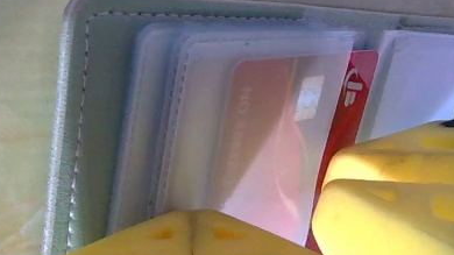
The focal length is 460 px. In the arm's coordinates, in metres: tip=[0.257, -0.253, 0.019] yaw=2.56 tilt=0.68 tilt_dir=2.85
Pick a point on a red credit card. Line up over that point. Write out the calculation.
Red credit card: pixel (356, 85)
Where the gripper would land: (192, 205)
Error right in the picture ≈ 0.056 m
Error up in the picture ≈ 0.014 m
Picture right, in the arm's axes = (cos(yaw), sin(yaw)) = (cos(2.56), sin(2.56)) = (-0.836, 0.549)
Picture up, in the arm's axes = (-sin(yaw), cos(yaw)) = (-0.549, -0.836)
Move = error right × picture right + error up × picture up = 0.056 × (-0.836, 0.549) + 0.014 × (-0.549, -0.836) = (-0.055, 0.019) m
Target = tip + move = (0.257, -0.253) + (-0.055, 0.019) = (0.202, -0.234) m
Distance to move = √((-0.055)² + 0.019²) = 0.058 m
Lined up already (within 0.02 m)? 0.058 ≥ 0.02, so no
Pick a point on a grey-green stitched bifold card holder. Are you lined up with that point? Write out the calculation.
Grey-green stitched bifold card holder: pixel (103, 21)
Where the gripper would land: (192, 205)
Error right in the picture ≈ -0.016 m
Error up in the picture ≈ 0.040 m
Picture right, in the arm's axes = (cos(yaw), sin(yaw)) = (cos(2.56), sin(2.56)) = (-0.836, 0.549)
Picture up, in the arm's axes = (-sin(yaw), cos(yaw)) = (-0.549, -0.836)
Move = error right × picture right + error up × picture up = -0.016 × (-0.836, 0.549) + 0.040 × (-0.549, -0.836) = (-0.009, -0.042) m
Target = tip + move = (0.257, -0.253) + (-0.009, -0.042) = (0.248, -0.295) m
Distance to move = √((-0.009)² + (-0.042)²) = 0.043 m
Lined up (within 0.02 m)? 0.043 ≥ 0.02, so no
